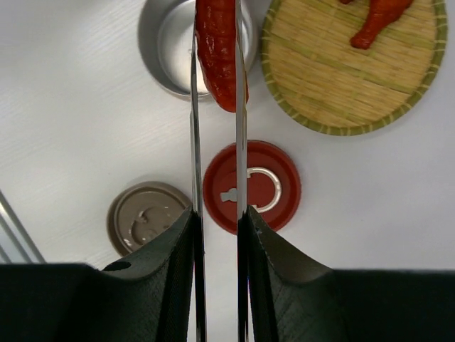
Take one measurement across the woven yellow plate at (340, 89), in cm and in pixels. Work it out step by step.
True size ~ 17.3 cm
Edges: (262, 67), (439, 67)
Size in the image = 439 - 262 = 177 px
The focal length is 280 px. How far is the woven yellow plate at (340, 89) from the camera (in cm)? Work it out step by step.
Distance from the camera = focal length * true size / size in the image = 280 * 17.3 / 177 = 27.4 cm
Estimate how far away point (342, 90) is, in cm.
29.6
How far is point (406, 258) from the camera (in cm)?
34.1
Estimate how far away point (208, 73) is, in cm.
16.3
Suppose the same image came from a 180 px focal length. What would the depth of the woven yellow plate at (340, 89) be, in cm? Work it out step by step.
Distance from the camera = focal length * true size / size in the image = 180 * 17.3 / 177 = 17.6 cm
